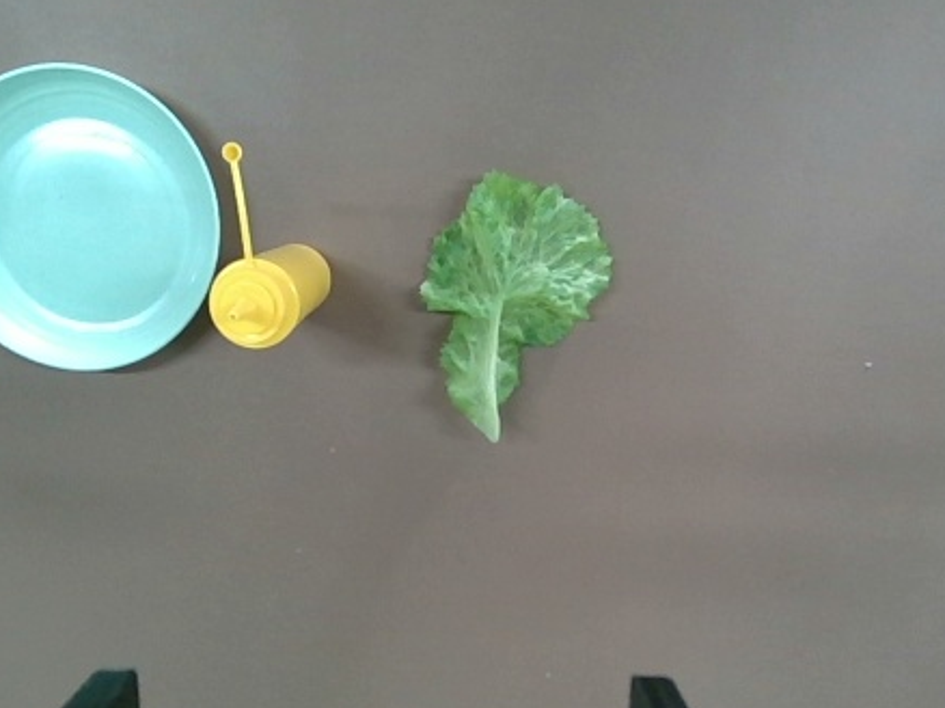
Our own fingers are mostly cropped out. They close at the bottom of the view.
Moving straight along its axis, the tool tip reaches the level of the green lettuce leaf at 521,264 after 0.402m.
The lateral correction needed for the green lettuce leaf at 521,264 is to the right.
